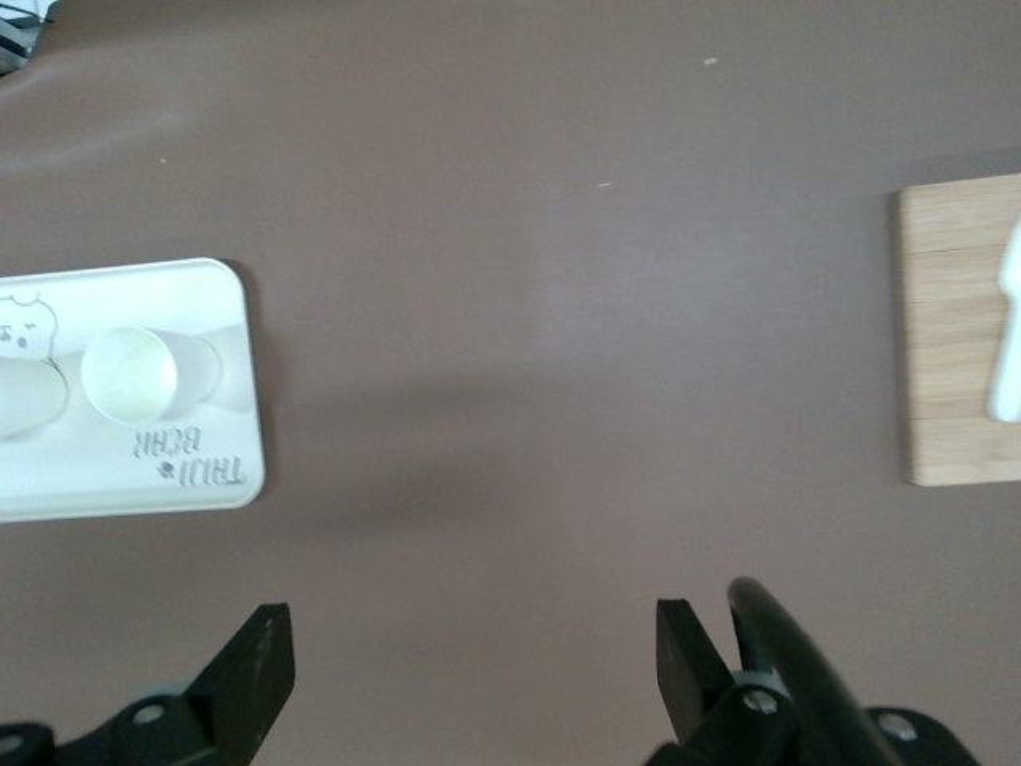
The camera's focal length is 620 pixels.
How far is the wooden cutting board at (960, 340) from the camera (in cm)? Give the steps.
Actual size ~ 23.7 cm
Opposite edges: (960, 182), (960, 482)
Apparent size = 482 - 182 = 300 px
Depth = focal length * actual size / apparent size = 620 * 23.7 / 300 = 49.0 cm
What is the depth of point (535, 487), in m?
0.535
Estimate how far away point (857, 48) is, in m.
0.483
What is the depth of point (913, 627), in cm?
51.8
